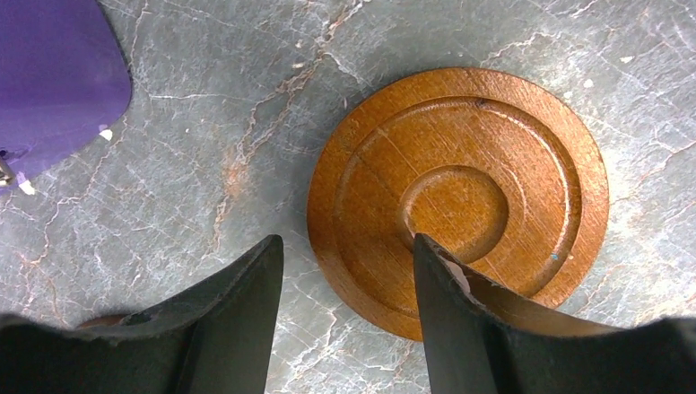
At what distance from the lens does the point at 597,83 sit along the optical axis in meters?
0.133

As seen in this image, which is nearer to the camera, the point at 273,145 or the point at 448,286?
the point at 448,286

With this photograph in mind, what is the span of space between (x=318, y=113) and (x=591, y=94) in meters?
0.097

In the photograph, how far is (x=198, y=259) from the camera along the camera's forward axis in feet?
0.567

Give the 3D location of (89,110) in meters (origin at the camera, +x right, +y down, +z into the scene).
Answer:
(-0.091, -0.030, 0.136)

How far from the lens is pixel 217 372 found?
0.253 feet

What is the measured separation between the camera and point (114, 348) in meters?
0.044

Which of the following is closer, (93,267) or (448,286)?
(448,286)

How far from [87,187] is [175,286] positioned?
5.7 centimetres

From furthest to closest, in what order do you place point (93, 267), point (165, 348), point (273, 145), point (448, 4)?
point (93, 267)
point (273, 145)
point (448, 4)
point (165, 348)

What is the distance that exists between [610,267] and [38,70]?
0.211 meters

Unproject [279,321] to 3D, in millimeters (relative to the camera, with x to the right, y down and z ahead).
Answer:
(-32, 57, 179)

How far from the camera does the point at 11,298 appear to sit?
0.191m

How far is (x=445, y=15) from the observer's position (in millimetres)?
131

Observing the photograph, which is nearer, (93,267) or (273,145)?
(273,145)

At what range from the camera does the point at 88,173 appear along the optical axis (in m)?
0.165

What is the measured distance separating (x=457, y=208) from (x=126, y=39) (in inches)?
5.49

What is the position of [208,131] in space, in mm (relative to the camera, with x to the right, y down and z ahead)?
(-55, -26, 153)

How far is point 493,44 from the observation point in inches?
5.21

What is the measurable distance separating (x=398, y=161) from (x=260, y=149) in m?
0.055

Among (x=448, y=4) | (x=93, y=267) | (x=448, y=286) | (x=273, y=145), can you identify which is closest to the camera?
(x=448, y=286)

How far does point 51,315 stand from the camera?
0.631 feet

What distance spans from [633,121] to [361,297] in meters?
0.120
